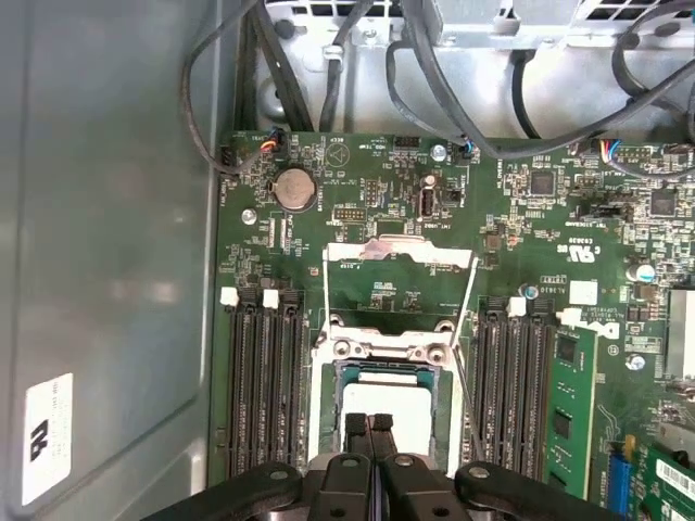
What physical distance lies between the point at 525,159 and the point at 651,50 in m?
0.093

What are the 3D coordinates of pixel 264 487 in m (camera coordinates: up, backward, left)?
(-0.052, -0.100, 0.019)

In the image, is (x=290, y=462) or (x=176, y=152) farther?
(x=290, y=462)

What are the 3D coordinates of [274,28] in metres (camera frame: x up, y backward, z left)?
(0.126, -0.227, 0.037)

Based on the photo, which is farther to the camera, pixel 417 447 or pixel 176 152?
pixel 417 447

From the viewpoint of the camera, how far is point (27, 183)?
10.1 cm

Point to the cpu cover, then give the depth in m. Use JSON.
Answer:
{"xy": [400, 250], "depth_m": 0.207}

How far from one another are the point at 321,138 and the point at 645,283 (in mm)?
175

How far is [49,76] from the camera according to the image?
106 mm

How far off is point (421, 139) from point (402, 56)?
0.051m

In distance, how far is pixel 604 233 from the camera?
0.689 ft

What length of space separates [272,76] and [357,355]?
154 mm

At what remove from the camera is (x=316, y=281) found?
0.219 metres

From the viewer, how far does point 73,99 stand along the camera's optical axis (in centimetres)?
11.6

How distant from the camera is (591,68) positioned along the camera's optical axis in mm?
223

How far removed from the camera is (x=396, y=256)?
0.214 m

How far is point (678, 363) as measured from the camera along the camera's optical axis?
0.200 m
